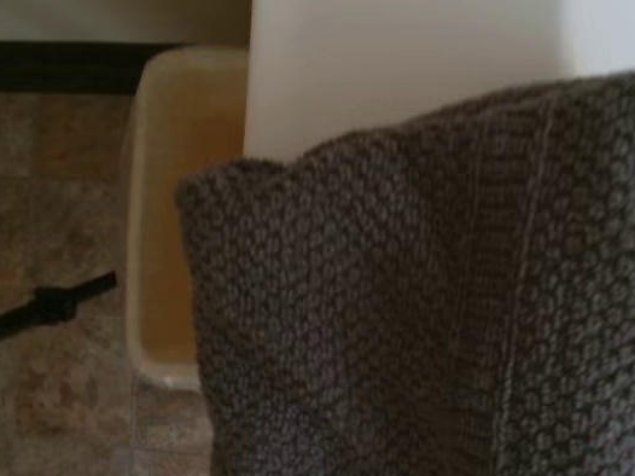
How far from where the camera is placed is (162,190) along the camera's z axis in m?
0.735

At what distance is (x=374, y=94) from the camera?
244 millimetres

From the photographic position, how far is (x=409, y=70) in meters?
0.244

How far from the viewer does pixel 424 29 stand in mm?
245

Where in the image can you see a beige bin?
(180, 220)

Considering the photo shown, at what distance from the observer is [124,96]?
1.156m
